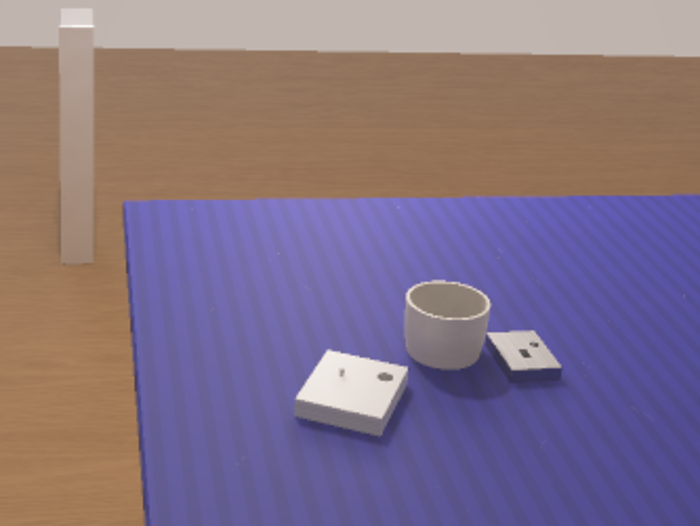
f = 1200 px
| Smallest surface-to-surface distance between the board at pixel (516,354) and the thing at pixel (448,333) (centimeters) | 0.7 centimetres |
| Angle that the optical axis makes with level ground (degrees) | 25° |
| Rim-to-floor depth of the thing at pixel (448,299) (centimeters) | 4.4 centimetres |
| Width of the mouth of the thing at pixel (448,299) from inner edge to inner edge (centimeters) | 7.0 centimetres |
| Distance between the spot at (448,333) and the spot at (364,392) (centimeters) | 10.5 centimetres |
